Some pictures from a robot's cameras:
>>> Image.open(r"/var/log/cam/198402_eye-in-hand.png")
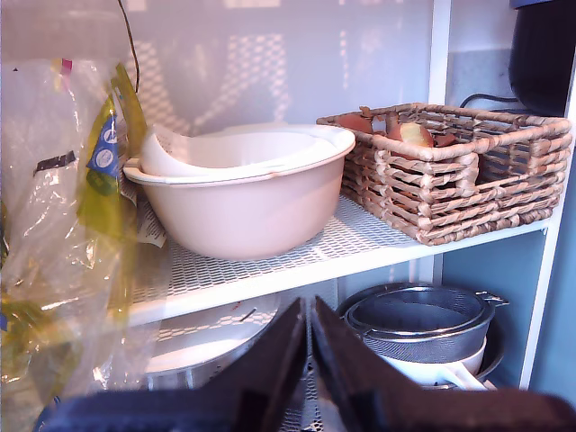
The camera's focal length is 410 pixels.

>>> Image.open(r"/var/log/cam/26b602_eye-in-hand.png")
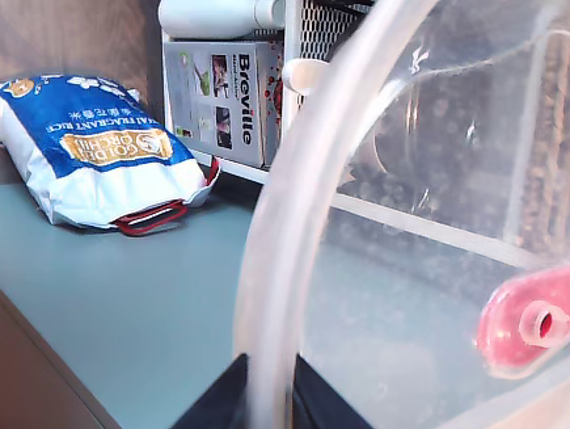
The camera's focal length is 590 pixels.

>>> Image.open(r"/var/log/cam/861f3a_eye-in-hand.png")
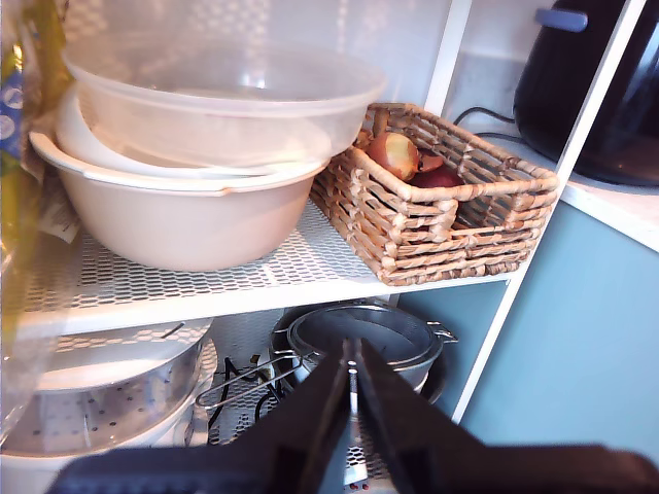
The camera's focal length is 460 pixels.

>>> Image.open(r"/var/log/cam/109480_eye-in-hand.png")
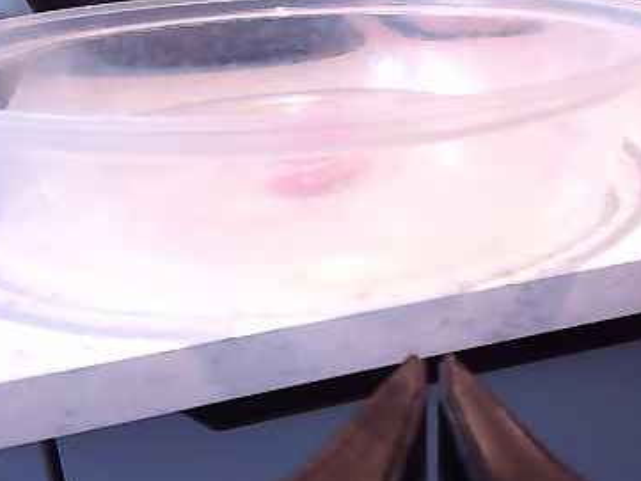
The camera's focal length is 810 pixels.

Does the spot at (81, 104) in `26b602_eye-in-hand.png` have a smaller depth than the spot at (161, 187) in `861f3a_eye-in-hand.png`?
no
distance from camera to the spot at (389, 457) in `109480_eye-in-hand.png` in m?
approximately 0.096 m
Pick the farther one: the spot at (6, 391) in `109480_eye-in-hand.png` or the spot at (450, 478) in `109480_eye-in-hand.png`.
the spot at (6, 391) in `109480_eye-in-hand.png`
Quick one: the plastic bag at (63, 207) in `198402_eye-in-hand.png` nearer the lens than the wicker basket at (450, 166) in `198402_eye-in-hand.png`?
yes
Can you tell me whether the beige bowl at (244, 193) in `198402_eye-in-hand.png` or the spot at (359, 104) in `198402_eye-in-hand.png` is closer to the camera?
the beige bowl at (244, 193) in `198402_eye-in-hand.png`
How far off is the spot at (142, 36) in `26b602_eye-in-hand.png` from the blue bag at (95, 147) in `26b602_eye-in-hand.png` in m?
approximately 0.376 m
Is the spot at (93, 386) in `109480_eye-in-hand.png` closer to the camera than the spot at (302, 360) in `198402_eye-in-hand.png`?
no
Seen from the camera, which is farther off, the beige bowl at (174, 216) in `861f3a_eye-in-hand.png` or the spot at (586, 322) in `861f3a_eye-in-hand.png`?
the spot at (586, 322) in `861f3a_eye-in-hand.png`
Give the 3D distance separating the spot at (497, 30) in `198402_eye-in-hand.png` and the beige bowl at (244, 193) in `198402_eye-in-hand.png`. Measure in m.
approximately 0.564 m
